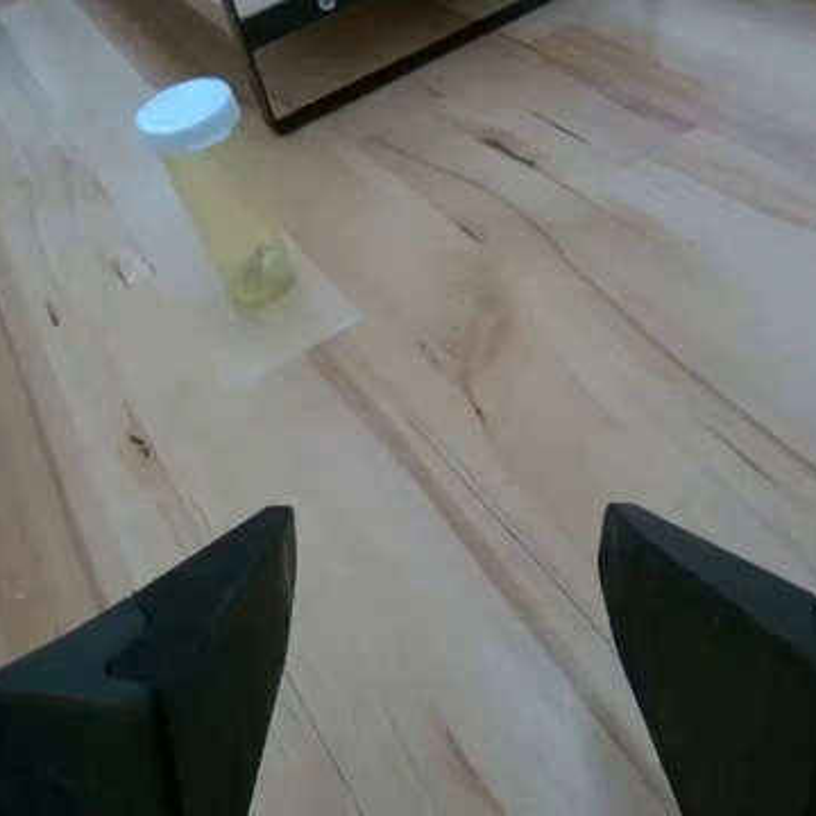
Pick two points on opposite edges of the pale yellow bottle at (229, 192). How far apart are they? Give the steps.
Actual size ~ 6.6 cm
Endpoints: (172, 86), (283, 292)
Apparent size = sqrt((283 - 172)**2 + (292 - 86)**2) = 234 px
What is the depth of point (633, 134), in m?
0.246
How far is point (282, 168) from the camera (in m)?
0.279
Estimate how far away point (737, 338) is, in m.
0.184
